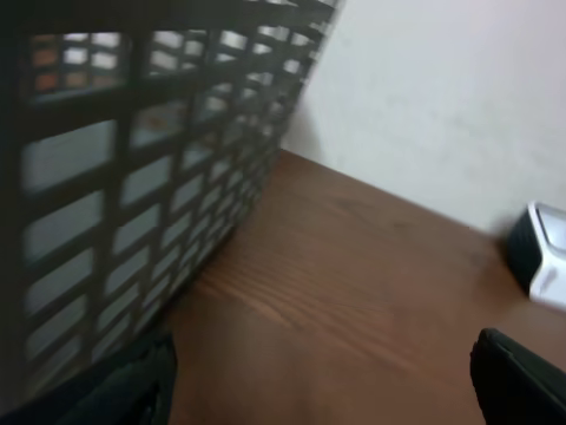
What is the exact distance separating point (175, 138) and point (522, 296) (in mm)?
488

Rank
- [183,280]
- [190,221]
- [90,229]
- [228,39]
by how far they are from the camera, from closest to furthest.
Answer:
[90,229]
[228,39]
[190,221]
[183,280]

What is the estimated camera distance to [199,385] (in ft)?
0.845

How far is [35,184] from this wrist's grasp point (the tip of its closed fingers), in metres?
0.078

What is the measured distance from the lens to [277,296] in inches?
13.61

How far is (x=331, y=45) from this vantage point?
0.544 metres

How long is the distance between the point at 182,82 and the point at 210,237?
165 millimetres

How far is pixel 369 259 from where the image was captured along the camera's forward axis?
0.436 metres

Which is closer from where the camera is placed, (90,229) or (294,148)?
(90,229)

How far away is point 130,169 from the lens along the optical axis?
5.10 inches

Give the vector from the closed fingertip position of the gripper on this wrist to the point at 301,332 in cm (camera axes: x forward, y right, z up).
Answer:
(22.4, 0.7, -6.6)

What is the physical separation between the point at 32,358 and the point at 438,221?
54.8 cm

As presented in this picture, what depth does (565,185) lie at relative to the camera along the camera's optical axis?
52.9cm

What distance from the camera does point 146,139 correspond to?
5.13 inches

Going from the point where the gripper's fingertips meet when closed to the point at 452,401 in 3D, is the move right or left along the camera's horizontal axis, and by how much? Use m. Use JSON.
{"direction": "right", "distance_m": 0.129}

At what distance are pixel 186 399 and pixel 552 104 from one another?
0.562m

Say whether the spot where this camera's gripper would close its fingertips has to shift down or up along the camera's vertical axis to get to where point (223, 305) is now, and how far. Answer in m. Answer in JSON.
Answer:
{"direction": "down", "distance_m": 0.042}

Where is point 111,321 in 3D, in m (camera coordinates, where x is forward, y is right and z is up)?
(0.184, -0.078, -0.050)

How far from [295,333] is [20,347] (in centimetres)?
21.9

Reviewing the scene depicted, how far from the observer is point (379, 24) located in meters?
0.514

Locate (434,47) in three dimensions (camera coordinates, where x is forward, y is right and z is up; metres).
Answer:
(0.505, 0.208, 0.226)

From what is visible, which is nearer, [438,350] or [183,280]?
[183,280]

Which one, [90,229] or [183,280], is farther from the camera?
[183,280]

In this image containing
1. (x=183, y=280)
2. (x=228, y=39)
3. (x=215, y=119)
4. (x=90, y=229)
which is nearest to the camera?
(x=90, y=229)

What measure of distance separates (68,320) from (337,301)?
25.7cm

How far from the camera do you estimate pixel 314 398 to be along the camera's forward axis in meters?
0.271

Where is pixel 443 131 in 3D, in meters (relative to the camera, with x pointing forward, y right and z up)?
(0.548, 0.240, 0.120)
